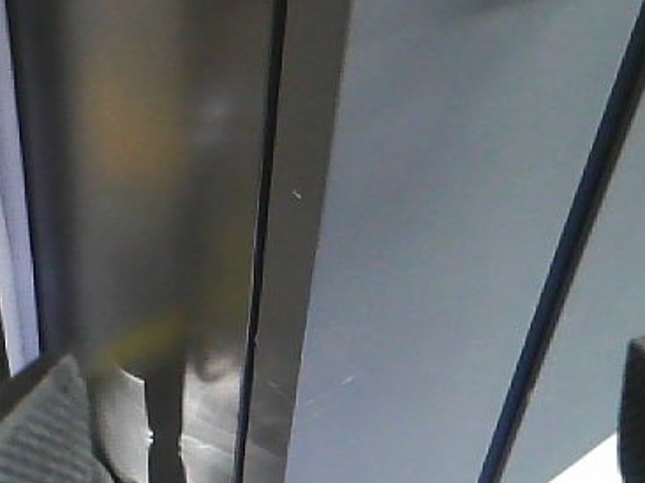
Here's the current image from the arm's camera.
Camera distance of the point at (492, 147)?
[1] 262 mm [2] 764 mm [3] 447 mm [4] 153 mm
2
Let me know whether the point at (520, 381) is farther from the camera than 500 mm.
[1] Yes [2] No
1
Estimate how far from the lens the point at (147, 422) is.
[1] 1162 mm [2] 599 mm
1
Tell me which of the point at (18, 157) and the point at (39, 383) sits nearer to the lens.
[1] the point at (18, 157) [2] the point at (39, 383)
2
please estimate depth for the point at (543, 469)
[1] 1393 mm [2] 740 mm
1
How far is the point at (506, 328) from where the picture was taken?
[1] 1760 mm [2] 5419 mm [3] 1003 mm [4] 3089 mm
3
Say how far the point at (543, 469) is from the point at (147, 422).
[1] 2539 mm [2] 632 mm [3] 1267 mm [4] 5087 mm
2
